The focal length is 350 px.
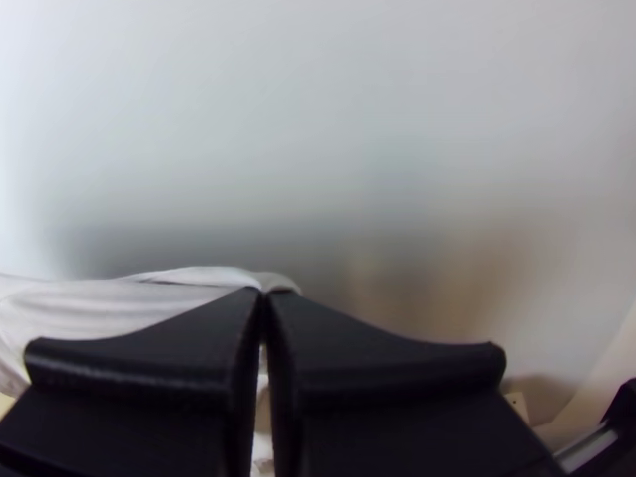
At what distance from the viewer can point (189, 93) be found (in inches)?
12.12

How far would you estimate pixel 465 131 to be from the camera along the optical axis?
0.327 metres

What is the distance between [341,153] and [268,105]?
89mm

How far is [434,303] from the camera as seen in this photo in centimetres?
45.3

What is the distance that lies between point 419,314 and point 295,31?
0.389 metres

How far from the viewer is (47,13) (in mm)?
234

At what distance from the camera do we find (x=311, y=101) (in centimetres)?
31.8

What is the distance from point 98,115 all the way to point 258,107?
19.0cm

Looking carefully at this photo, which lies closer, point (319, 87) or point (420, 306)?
point (319, 87)

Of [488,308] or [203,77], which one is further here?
[488,308]

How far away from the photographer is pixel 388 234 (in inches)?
15.62

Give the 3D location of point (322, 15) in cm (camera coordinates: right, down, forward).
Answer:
(1.1, -20.6, 27.2)

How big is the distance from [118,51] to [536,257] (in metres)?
0.570

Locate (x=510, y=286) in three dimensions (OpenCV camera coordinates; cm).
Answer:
(27.6, 7.3, 43.2)

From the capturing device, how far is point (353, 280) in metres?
0.437

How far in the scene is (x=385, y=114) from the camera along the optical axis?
1.061 feet

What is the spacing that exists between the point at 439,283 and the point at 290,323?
1.328ft

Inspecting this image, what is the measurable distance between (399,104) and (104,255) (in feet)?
1.465

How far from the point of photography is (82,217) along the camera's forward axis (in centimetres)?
40.2

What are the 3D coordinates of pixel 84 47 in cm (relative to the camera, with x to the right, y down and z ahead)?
(-24.8, -20.6, 26.6)

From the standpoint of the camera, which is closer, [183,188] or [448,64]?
[448,64]
